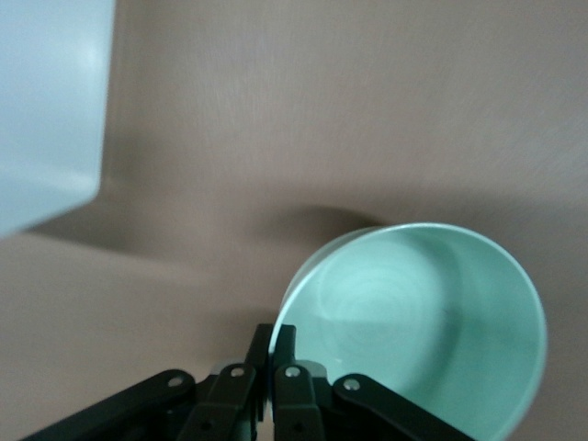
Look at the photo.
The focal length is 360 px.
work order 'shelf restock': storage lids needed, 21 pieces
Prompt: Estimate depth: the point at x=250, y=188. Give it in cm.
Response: 18.0 cm

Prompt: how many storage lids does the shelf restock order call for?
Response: it calls for 21 pieces.

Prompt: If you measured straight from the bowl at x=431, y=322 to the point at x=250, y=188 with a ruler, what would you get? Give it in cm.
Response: 11.8 cm

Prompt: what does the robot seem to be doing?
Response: gripping a container by its rim

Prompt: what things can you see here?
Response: there's a round mint green container, a black gripper and part of a pale bluish-white object on a brownish surface.

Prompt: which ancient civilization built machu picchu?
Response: the inca

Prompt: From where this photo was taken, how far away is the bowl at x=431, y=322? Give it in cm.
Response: 18.8 cm

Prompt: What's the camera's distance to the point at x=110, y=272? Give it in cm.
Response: 19.4 cm

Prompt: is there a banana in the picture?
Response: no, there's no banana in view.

